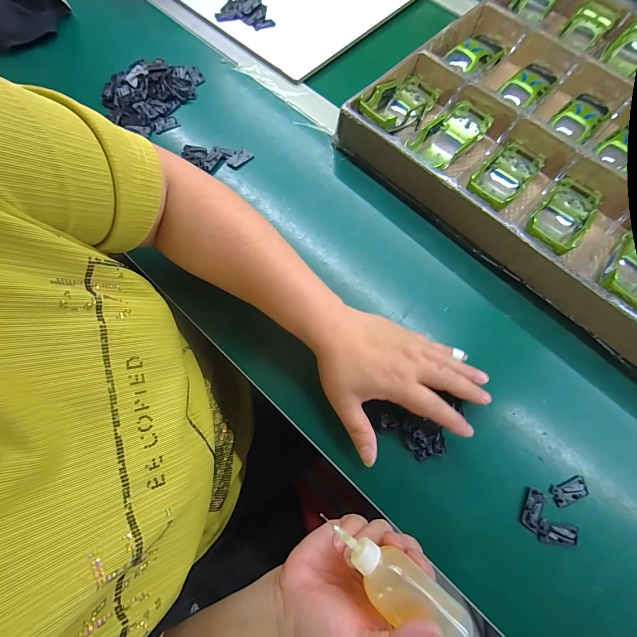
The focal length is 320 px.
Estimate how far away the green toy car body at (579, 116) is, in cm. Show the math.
Edges: (596, 98), (563, 136)
True span: about 6.4 cm
Span in pixels = sqrt((596 - 563)^2 + (136 - 98)^2) = 50 px
Distance from the camera = focal length * true span / span in pixels = 320 * 6.4 / 50 = 41.0 cm
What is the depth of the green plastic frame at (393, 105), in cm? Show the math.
Edges: (375, 85), (421, 119)
True span: about 7.5 cm
Span in pixels = sqrt((421 - 375)^2 + (119 - 85)^2) = 57 px
Distance from the camera = focal length * true span / span in pixels = 320 * 7.5 / 57 = 42.1 cm
